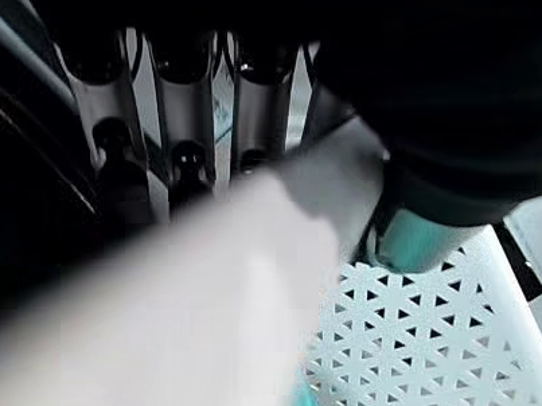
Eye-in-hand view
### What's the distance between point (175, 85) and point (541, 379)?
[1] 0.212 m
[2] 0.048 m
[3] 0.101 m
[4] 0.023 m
1

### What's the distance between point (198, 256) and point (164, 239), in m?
0.006 m.

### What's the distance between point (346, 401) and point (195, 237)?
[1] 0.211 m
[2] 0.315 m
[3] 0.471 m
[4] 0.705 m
1

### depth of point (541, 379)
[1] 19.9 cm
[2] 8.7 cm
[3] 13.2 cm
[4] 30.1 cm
1

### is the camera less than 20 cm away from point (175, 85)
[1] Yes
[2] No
1

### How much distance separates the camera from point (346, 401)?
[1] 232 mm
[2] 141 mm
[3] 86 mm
1

